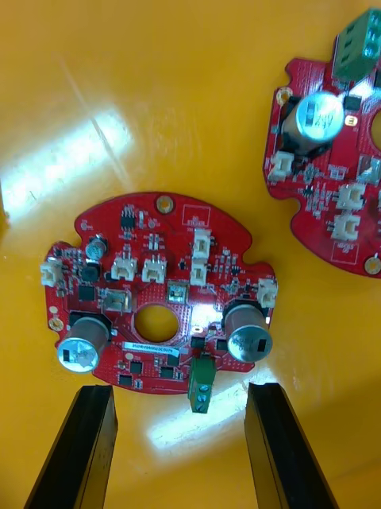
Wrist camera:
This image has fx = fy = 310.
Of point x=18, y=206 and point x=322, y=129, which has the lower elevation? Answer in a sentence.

Point x=18, y=206 is lower.

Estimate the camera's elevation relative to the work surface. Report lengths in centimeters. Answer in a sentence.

It's 12.6cm up.

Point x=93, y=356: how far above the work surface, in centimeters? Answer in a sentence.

Its height is 2.3cm.

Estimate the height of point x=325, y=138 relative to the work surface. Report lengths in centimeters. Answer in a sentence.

Its height is 2.6cm.

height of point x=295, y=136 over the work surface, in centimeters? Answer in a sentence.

Its height is 2.1cm.

